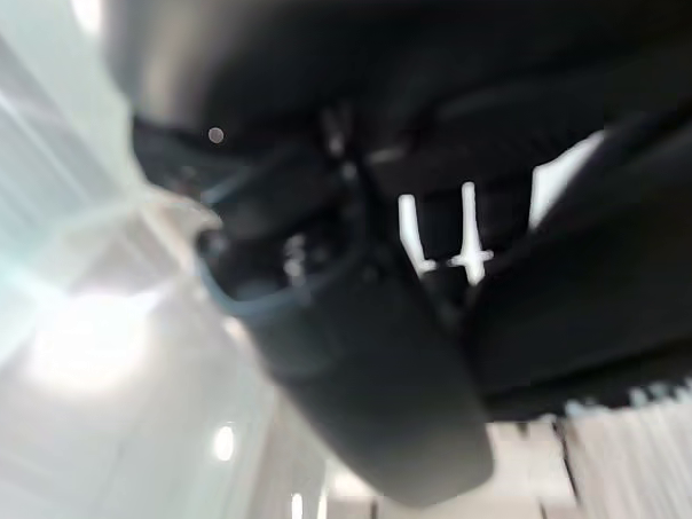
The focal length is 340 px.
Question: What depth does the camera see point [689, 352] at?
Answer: 88 mm

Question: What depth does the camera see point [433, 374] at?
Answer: 89 mm

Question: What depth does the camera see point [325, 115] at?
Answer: 61 mm

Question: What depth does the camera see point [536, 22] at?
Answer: 51 mm

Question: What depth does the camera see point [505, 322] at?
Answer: 102 mm

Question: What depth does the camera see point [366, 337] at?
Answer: 79 mm

